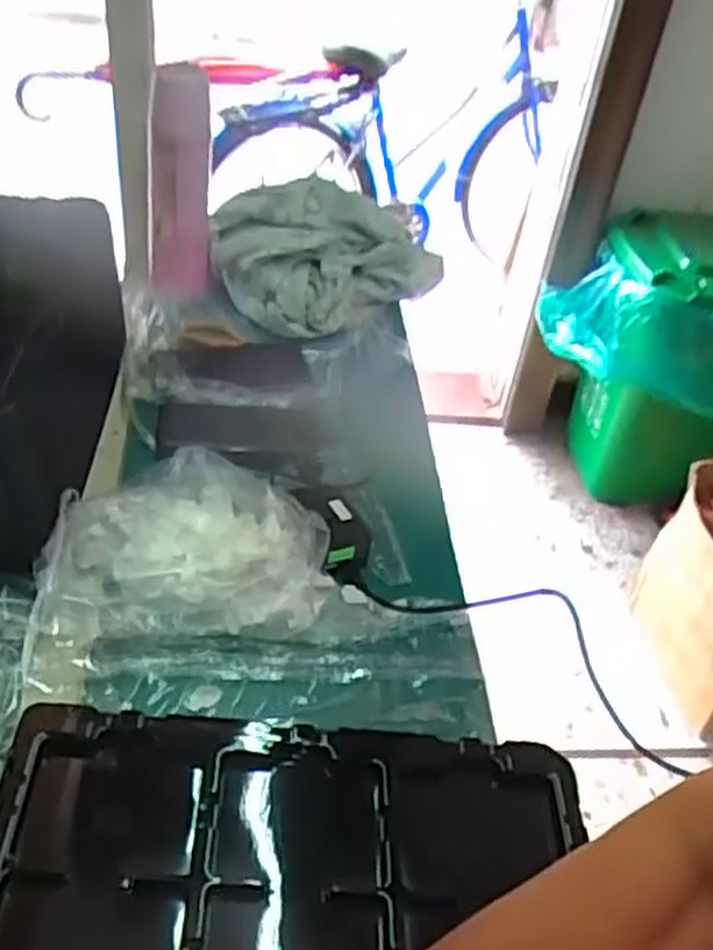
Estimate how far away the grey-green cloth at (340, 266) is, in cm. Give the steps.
Opposite edges: (210, 261), (443, 263)
Physical span ~ 26.9 cm
Span in the image = sqrt((443 - 210)**2 + (263 - 261)**2) = 233 px
Focal length ~ 900 px
Distance = focal length * physical span / span in the image = 900 * 26.9 / 233 = 103.9 cm
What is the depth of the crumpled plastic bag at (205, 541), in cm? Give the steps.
Opposite edges: (46, 543), (327, 539)
Physical span ~ 22.3 cm
Span in the image = sqrt((327 - 46)**2 + (543 - 539)**2) = 281 px
Distance = focal length * physical span / span in the image = 900 * 22.3 / 281 = 71.4 cm
